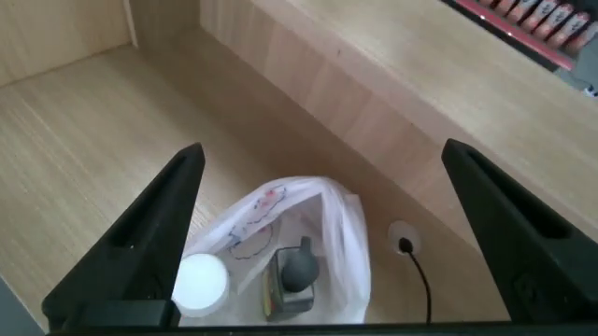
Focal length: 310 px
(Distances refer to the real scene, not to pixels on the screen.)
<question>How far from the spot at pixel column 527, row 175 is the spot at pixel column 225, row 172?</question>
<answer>32.5 centimetres.</answer>
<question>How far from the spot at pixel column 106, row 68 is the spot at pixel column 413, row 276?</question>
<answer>52.8 centimetres.</answer>
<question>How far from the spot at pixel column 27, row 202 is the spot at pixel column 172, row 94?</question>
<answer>22.3 centimetres.</answer>
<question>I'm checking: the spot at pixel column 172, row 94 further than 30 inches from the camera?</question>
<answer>No.</answer>
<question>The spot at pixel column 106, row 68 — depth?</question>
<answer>45.6 centimetres.</answer>
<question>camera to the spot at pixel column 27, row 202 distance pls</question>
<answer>33.7 centimetres.</answer>
